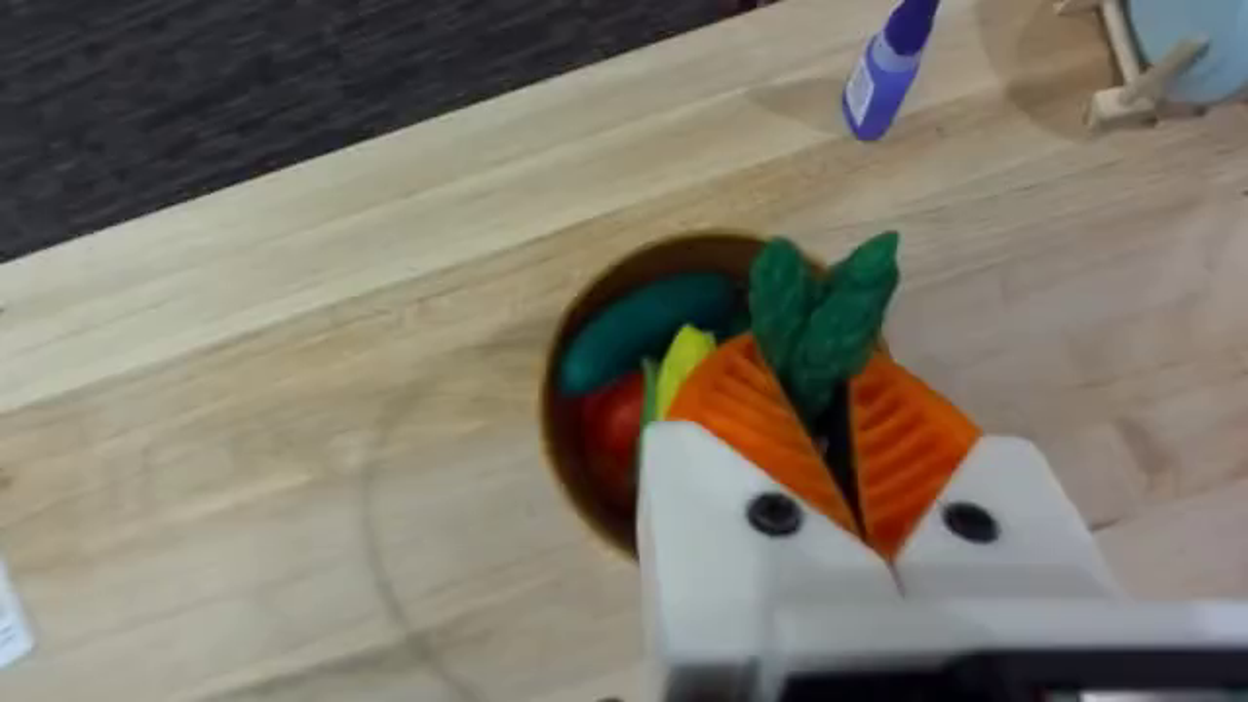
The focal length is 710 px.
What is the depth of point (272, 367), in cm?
42.0
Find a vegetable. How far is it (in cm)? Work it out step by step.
Pixel: (691, 299)
Edge pixels: (558, 369), (730, 281)
Span in pixels = sqrt((730 - 558)**2 + (369 - 281)**2) = 193 px
Physical span ~ 8.8 cm
Depth = focal length * physical span / span in pixels = 710 * 8.8 / 193 = 32.4 cm
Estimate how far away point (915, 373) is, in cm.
38.5
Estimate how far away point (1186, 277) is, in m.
0.385
